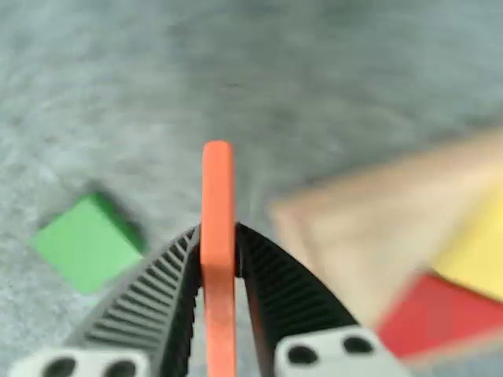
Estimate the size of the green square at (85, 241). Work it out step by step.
True size ≈ 3.5 cm
Endpoints: (63, 213), (114, 276)
Apparent size = √((114 − 63)² + (276 − 213)²) = 81 px
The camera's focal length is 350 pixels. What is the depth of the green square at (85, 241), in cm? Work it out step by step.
Distance = focal length × true size ÷ apparent size = 350 × 3.5 ÷ 81 = 15.1 cm
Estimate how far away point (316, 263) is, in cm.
16.7
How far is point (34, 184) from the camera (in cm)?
15.1
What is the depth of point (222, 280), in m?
0.110
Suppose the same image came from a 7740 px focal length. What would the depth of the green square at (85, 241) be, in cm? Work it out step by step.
Distance = focal length × true size ÷ apparent size = 7740 × 3.5 ÷ 81 = 334.4 cm
